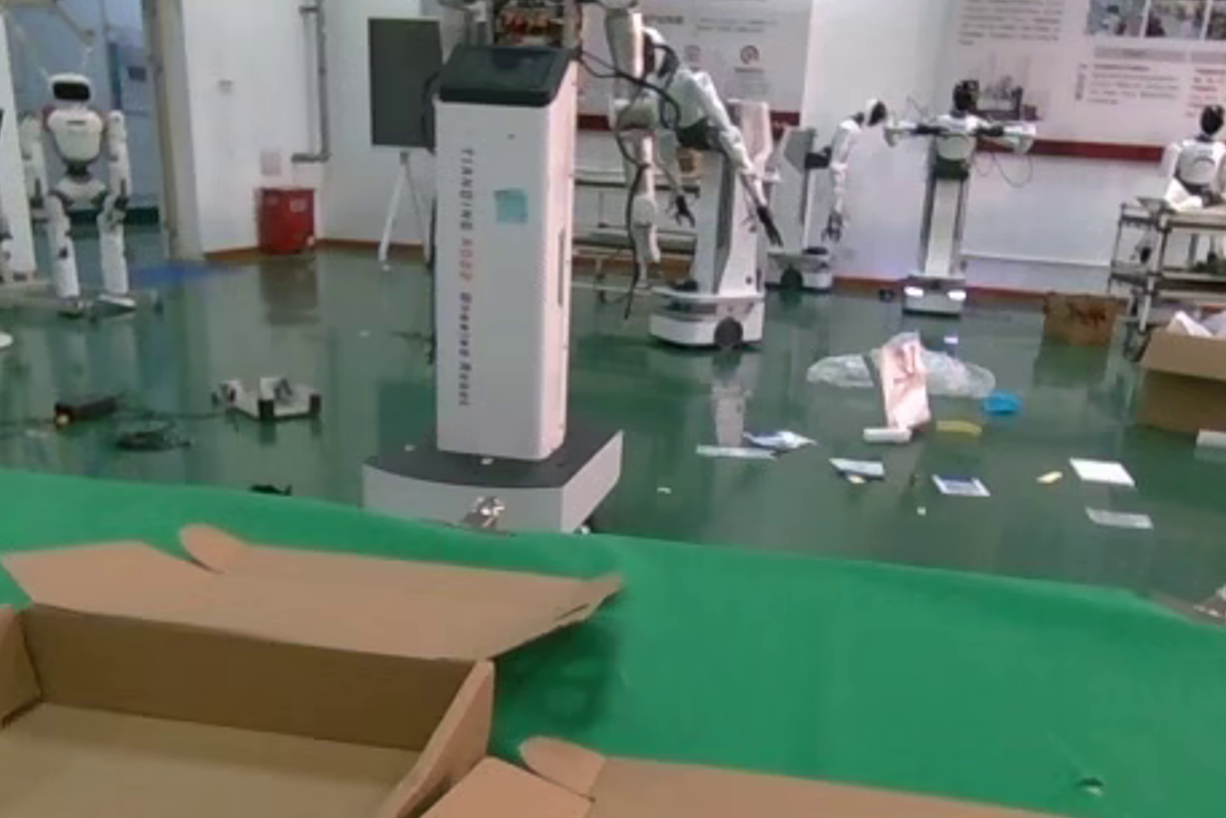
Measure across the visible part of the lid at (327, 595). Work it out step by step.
Actual size ≈ 30.5 cm
Edges: (4, 556), (566, 624)
Size in pixels = √((566 - 4)² + (624 - 556)²) = 566 px
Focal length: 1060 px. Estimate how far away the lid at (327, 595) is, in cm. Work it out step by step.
Depth = focal length × actual size / size in pixels = 1060 × 30.5 / 566 = 57.1 cm
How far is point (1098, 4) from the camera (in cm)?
611.9
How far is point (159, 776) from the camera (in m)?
0.476
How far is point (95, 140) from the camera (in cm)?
544.6
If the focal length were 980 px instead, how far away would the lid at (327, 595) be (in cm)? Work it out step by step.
Depth = focal length × actual size / size in pixels = 980 × 30.5 / 566 = 52.8 cm
